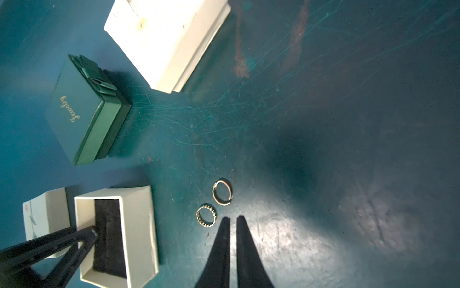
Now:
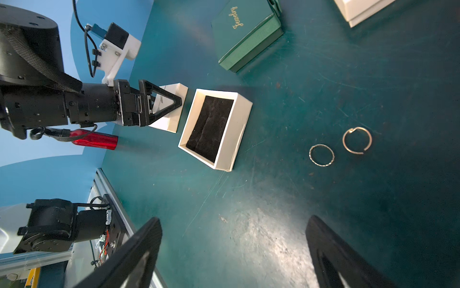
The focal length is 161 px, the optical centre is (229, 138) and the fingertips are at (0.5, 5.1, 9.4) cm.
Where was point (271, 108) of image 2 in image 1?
[153, 185]
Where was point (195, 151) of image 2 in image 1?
[106, 273]
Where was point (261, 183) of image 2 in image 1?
[176, 264]
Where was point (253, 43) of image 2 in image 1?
[102, 131]
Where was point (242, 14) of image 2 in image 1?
[74, 104]
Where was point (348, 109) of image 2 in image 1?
[207, 166]
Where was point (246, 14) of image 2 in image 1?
[77, 104]
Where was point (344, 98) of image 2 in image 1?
[200, 156]
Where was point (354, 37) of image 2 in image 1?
[185, 99]
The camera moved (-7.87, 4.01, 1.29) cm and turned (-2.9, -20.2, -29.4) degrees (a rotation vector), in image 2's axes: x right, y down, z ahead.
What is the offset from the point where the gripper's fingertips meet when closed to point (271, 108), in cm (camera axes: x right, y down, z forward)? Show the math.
In image 1: (153, 185)
Lens distortion: small
Corrected for the turn = (153, 185) rotated by (2.9, 20.2, 29.4) degrees = (204, 147)
Shift in x = 204 - 271 = -67 px
Pixels from centre = 204 - 229 = -25 px
Depth = (focal length * move right - pixels from centre * move ahead) / shift = (161 * (-7.87) - (-25) * 1.29) / (-67) = (-1267.07 - (-32.25)) / (-67) = -1234.82 / (-67) = 18.4 cm
Right of the camera ~ 4.8 cm
Down from the camera ~ -3.2 cm
Offset = (right, down, depth) - fingertips = (4.8, -3.2, 18.4) - (0.5, 5.1, 9.4) = (4.3, -8.3, 9.0) cm
Between the fingers? no
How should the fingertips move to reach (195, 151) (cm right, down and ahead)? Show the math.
In image 1: (106, 273)
Lens distortion: small
Corrected for the turn = (106, 273) rotated by (2.9, 20.2, 29.4) degrees = (145, 187)
Shift in x = 145 - 195 = -50 px
Pixels from centre = 145 - 229 = -84 px
Depth = (focal length * move right - pixels from centre * move ahead) / shift = (161 * (-7.87) - (-84) * 1.29) / (-50) = (-1267.07 - (-108.36)) / (-50) = -1158.71 / (-50) = 23.2 cm
Right of the camera ~ -4.8 cm
Down from the camera ~ 1.7 cm
Offset = (right, down, depth) - fingertips = (-4.8, 1.7, 23.2) - (0.5, 5.1, 9.4) = (-5.3, -3.4, 13.8) cm
Between the fingers? no
